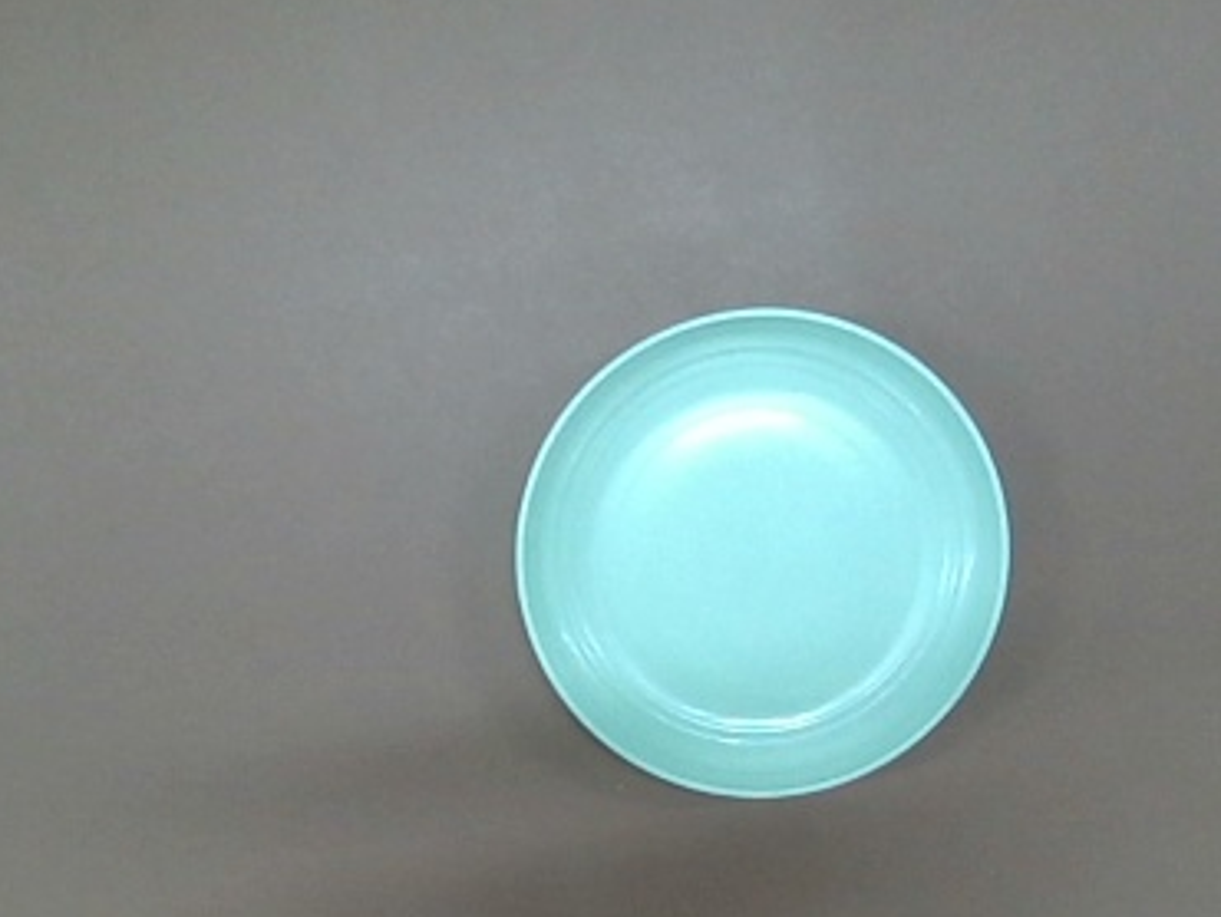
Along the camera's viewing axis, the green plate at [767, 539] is 53.1 centimeters out.
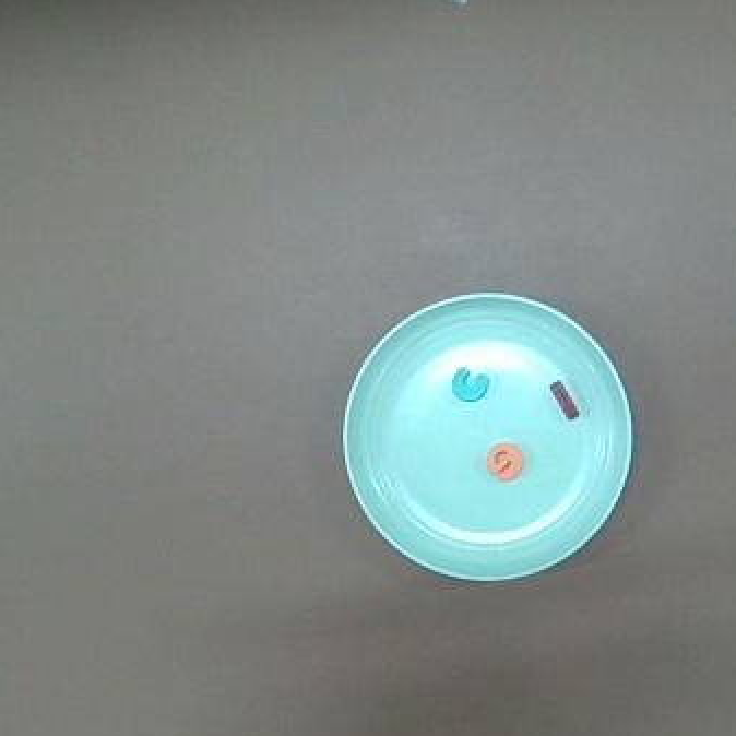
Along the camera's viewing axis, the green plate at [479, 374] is 59.3 centimeters out.
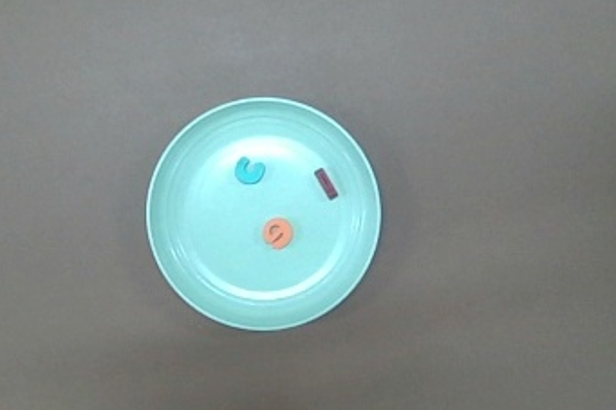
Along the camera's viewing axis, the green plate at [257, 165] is 60.6 centimeters out.
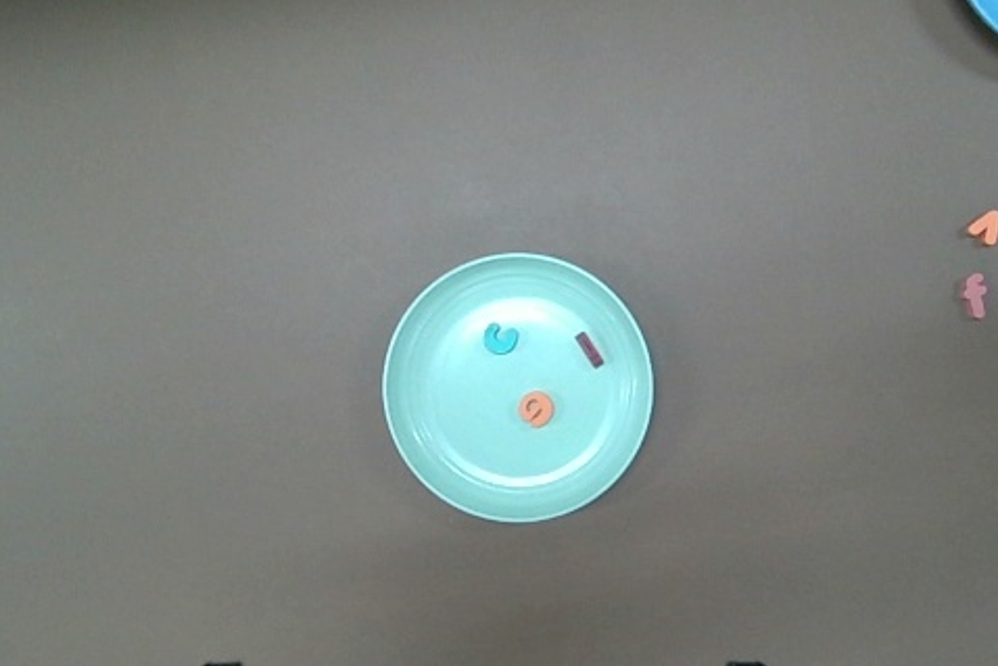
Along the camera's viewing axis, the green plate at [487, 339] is 60.7 centimeters out.
